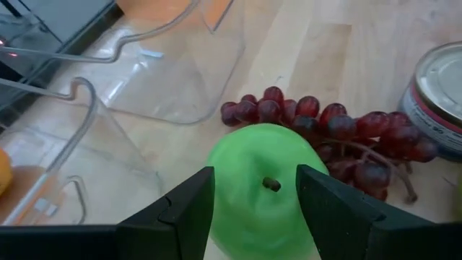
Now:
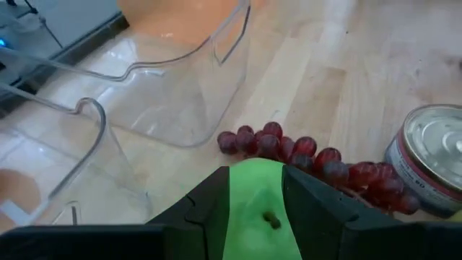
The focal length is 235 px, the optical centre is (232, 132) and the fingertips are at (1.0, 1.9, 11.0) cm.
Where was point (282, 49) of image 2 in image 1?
[281, 13]
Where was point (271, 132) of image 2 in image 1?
[271, 97]
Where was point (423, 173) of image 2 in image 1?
[441, 118]
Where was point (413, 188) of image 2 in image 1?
[431, 136]
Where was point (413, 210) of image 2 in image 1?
[429, 158]
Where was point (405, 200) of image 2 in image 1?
[420, 148]
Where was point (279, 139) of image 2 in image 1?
[278, 103]
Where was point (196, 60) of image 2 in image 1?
[190, 34]
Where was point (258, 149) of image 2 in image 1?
[259, 116]
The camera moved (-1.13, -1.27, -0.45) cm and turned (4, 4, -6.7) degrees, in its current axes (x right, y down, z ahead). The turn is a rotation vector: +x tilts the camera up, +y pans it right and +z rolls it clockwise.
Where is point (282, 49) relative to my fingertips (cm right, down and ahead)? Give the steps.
Same point in image 1: (281, 13)
Lens distortion: small
Corrected for the turn = (281, 13) rotated by (-4, -4, 6.7) degrees = (275, 40)
Parallax in y = 40 − 49 = -9 px, too small to triangulate
Estimated depth ≈ 33.2 cm
Right of the camera = (x − centre x) × depth ÷ focal length = (282 − 232) × 33.2 ÷ 235 = 7.1 cm
Down from the camera = (y − centre y) × depth ÷ focal length = (49 − 132) × 33.2 ÷ 235 = -11.7 cm
Offset = (right, down, depth) − fingertips = (7.1, -11.7, 33.2) − (1.0, 1.9, 11.0) = (6.1, -13.6, 22.2) cm
Between the fingers? no
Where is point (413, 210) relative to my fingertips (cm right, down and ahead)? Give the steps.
Same point in image 1: (429, 158)
Lens distortion: small
Corrected for the turn = (429, 158) rotated by (-4, -4, 6.7) degrees = (400, 194)
Parallax in y = 194 − 210 = -16 px
Pixels from centre = 194 − 132 = 62 px
Depth = (focal length × move down − pixels from centre × move ahead) ÷ parallax = (235 × (-1.27) − 62 × (-0.45)) ÷ (-16) = (-298.45 − (-27.9)) ÷ (-16) = -270.55 ÷ (-16) = 16.9 cm
Right of the camera ≈ 13.2 cm
Down from the camera ≈ 5.7 cm
Offset = (right, down, depth) − fingertips = (13.2, 5.7, 16.9) − (1.0, 1.9, 11.0) = (12.2, 3.8, 5.9) cm
Between the fingers? no
